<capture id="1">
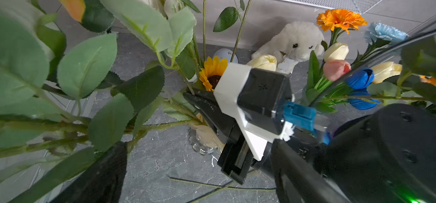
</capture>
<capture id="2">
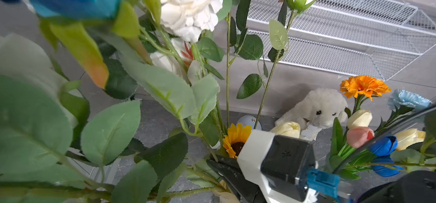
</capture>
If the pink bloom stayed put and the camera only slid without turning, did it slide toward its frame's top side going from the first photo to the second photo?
yes
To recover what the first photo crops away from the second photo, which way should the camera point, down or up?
up
